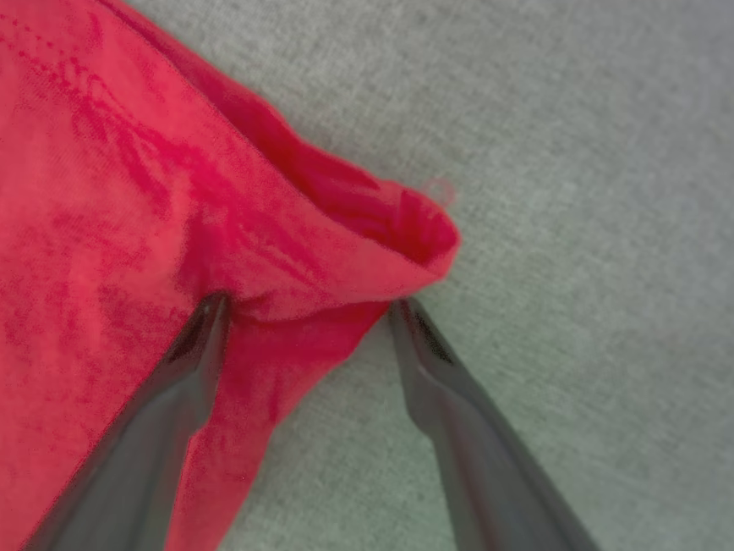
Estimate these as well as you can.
Pick the farther one: the point at [425, 138] or the point at [668, 548].
Answer:
The point at [668, 548].
Camera distance of the point at [731, 475]?
Answer:
4.3 in.
Depth of the point at [224, 476] from the viewer?
Answer:
3.6 in.
Find the difference in distance from the camera, the point at [632, 421] versus the point at [309, 36].
Answer:
0.8 in.
